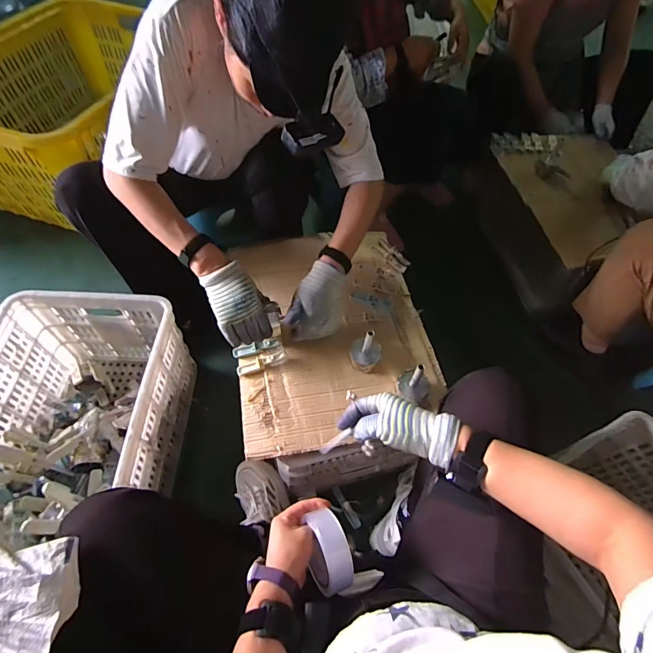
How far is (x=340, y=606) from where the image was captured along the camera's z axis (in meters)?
0.481

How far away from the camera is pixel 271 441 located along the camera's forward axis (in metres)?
0.699

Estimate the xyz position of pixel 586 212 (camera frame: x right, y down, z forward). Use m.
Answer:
(0.774, -0.339, 1.155)

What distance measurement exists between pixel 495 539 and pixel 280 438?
369 millimetres

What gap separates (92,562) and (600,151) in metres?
1.800

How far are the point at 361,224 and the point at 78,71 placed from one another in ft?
4.984

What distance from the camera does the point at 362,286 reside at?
90.6 centimetres

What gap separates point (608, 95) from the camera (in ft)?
5.169

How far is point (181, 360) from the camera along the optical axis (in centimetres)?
97.0

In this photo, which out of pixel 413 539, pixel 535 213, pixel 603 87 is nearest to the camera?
pixel 413 539

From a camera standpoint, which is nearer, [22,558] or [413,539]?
[22,558]

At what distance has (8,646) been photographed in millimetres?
418

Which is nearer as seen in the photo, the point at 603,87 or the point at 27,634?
the point at 27,634

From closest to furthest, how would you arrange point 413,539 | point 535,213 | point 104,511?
point 104,511 < point 413,539 < point 535,213

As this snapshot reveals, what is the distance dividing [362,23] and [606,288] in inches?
37.07

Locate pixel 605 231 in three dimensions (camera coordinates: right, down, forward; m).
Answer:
(0.796, -0.272, 1.106)

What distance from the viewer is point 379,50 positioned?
1066 mm

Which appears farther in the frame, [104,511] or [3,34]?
[3,34]

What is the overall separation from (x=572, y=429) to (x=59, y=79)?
7.237 feet

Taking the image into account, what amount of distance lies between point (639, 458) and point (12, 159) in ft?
5.824

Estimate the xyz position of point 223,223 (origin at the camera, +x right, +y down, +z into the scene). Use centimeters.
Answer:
(-37.3, -37.1, 140.1)

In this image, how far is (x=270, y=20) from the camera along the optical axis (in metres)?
0.498

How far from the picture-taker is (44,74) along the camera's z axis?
1445 millimetres
